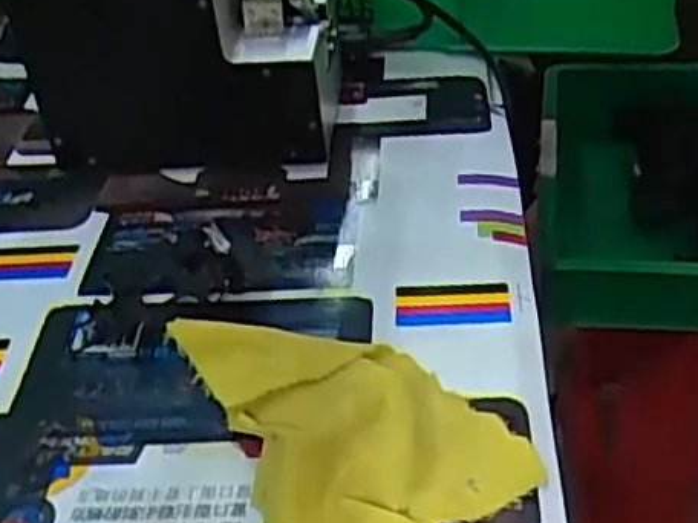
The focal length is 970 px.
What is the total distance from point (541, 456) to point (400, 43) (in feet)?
1.159

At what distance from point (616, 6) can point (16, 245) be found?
41.1 cm

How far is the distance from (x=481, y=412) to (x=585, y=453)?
0.982 metres

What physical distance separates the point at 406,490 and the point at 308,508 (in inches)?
1.74

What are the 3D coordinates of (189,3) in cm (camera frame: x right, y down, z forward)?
(-9.0, -14.6, 54.9)

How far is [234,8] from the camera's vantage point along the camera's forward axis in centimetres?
59.7

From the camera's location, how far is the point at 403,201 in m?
0.588

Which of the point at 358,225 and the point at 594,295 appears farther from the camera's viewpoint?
the point at 594,295

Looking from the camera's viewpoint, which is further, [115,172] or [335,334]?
[115,172]

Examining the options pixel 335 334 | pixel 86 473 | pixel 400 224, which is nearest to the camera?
pixel 86 473

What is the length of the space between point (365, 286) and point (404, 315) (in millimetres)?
35

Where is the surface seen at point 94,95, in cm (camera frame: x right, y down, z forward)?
(-15.5, -10.1, 59.9)

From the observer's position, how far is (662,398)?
1.345 meters

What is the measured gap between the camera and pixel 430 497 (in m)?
0.432

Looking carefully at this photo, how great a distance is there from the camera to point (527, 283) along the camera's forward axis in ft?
1.751

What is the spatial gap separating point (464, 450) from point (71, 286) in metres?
0.246

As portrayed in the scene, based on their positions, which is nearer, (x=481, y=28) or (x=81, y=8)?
(x=81, y=8)

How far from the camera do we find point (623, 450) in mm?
1380

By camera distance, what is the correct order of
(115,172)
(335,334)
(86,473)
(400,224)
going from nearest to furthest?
(86,473) < (335,334) < (400,224) < (115,172)

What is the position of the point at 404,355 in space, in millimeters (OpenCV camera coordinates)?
(29, 48, 500)

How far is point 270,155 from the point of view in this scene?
24.64 inches

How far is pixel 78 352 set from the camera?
1.714 ft

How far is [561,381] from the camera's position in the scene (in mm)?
1411
